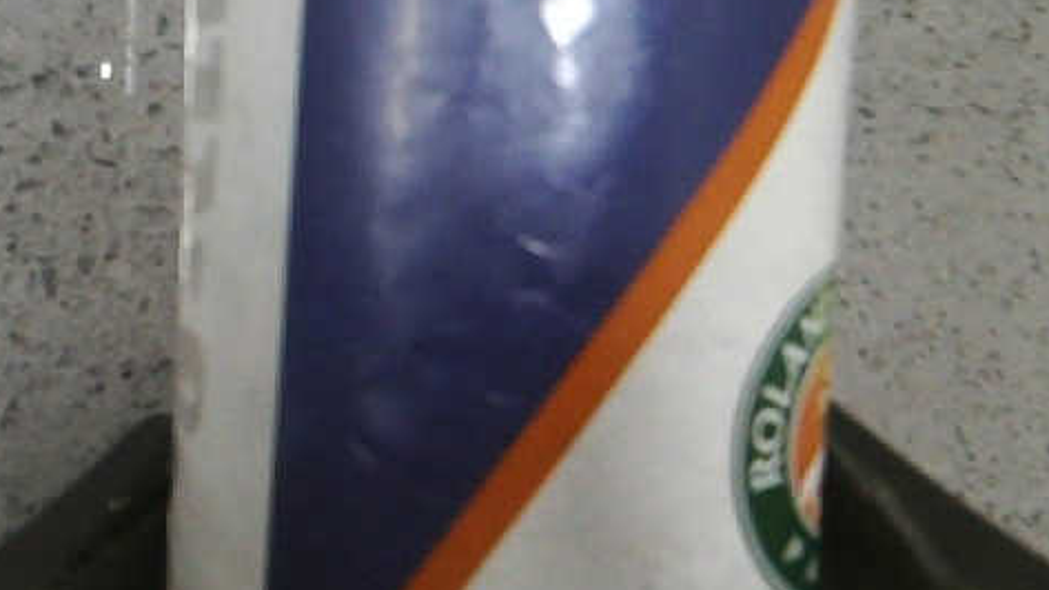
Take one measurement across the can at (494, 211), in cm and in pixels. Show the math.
Real size: about 4.4 cm
Opposite edges: (186, 202), (838, 222)
Apparent size = sqrt((838 - 186)^2 + (222 - 202)^2) = 652 px
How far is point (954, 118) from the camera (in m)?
0.211
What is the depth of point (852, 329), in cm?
20.4
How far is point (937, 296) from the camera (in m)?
0.211
